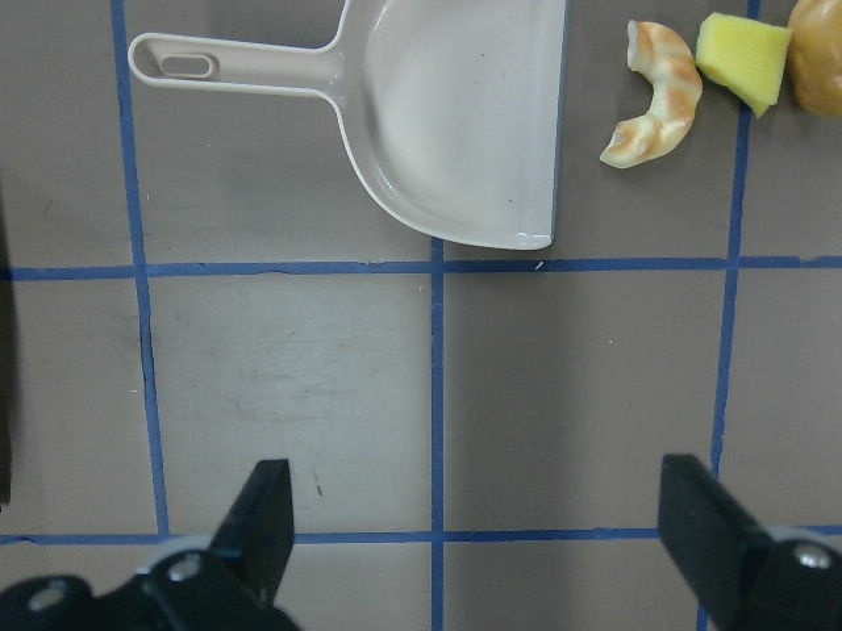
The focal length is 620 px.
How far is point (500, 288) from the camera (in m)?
0.500
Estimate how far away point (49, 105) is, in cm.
47.3
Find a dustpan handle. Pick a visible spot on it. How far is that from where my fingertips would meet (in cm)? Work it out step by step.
Where the fingertips would meet: at (476, 463), depth ≈ 15.9 cm
Dustpan handle: at (182, 62), depth ≈ 40.9 cm
Ahead = object depth − fingertip depth = 40.9 − 15.9 = 25.0 cm
Right of the fingertips ≈ -17.8 cm
Down from the fingertips ≈ -20.6 cm
Total distance = √(ahead² + right² + down²) = √(25.0² + (-17.8)² + (-20.6)²) = 37.0 cm
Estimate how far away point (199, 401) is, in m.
0.516
